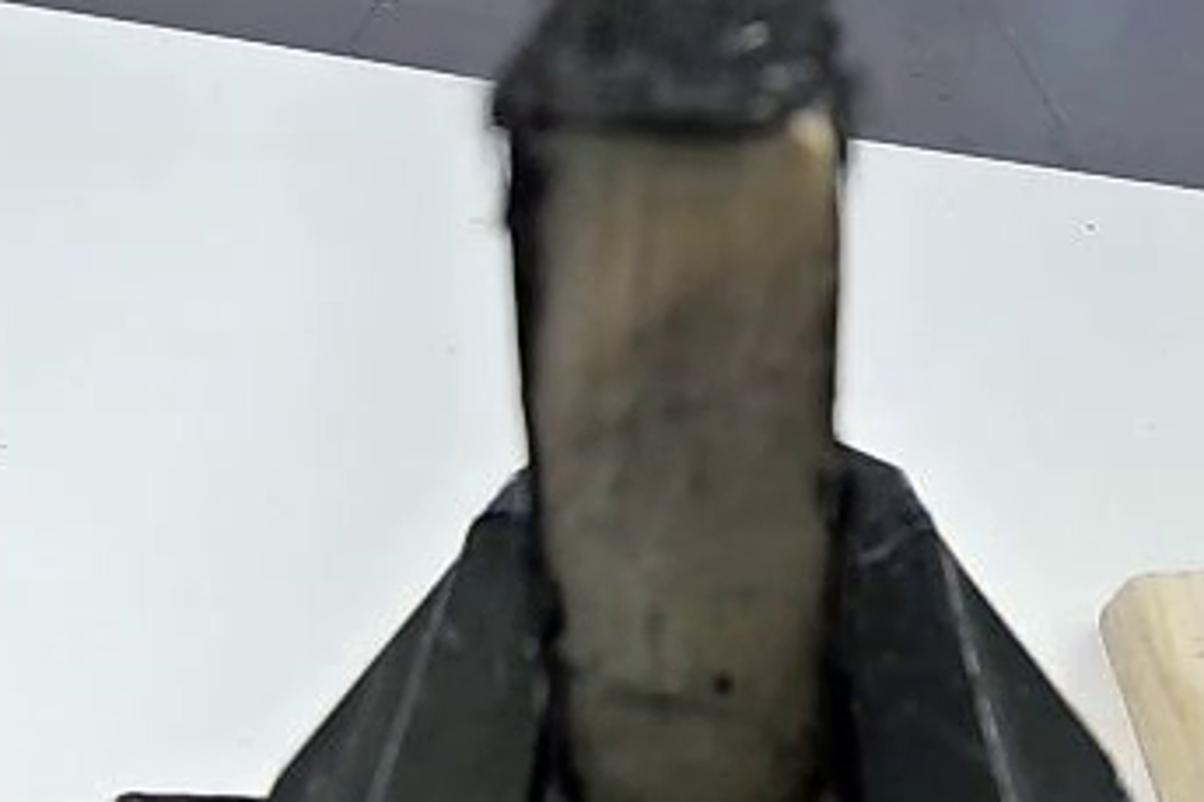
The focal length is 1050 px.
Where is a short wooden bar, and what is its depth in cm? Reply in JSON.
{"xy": [677, 323], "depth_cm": 5.0}
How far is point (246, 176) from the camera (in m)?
0.29
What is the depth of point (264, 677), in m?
0.18
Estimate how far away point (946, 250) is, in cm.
32.6
